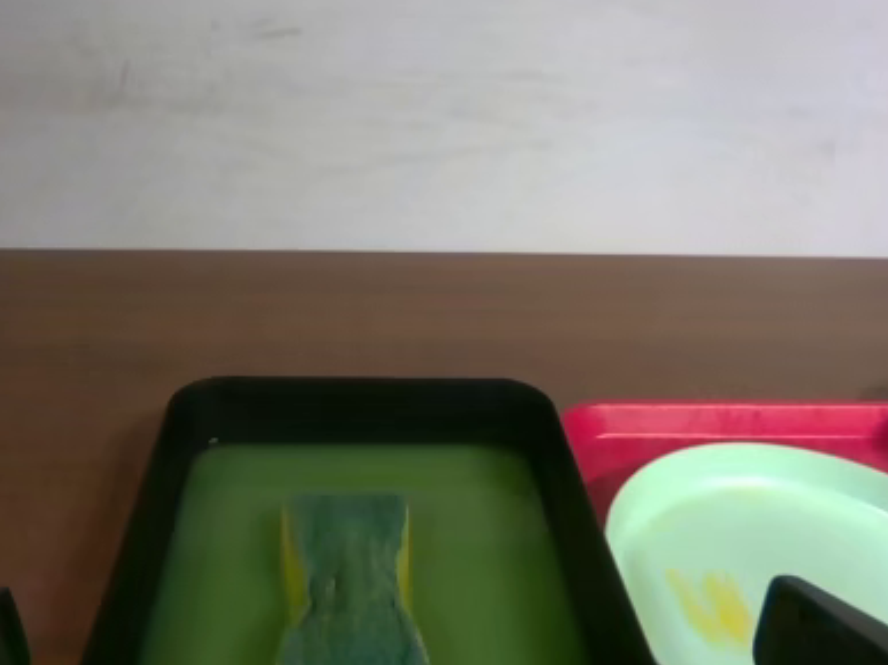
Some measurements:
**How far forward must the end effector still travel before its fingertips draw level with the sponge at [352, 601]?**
About 0.137m.

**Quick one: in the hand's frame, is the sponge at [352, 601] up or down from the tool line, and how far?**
0.129m down.

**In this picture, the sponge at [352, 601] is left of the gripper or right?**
Left.

